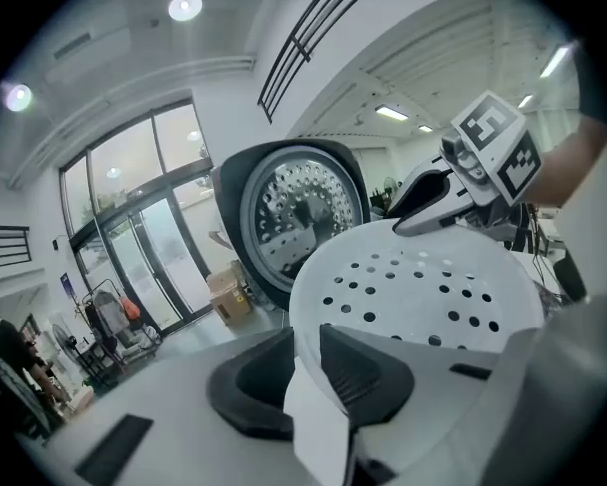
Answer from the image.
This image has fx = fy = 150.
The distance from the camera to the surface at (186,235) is 2.38 m.
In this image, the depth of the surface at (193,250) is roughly 2.45 m.
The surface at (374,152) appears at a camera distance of 4.33 m.
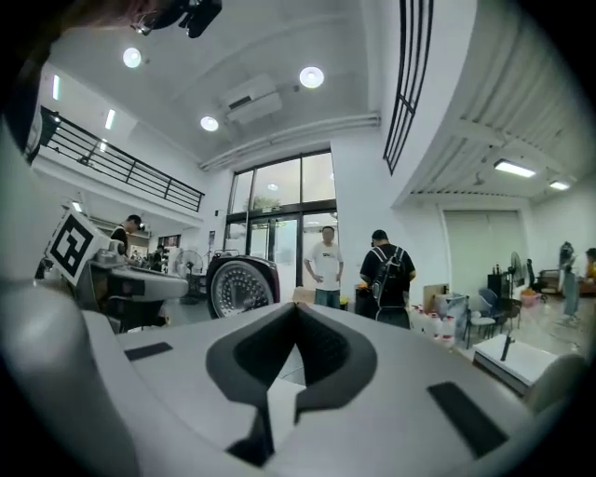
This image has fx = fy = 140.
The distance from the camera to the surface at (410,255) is 2.31 m.
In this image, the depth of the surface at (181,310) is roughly 2.42 m.
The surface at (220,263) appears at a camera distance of 0.41 m.
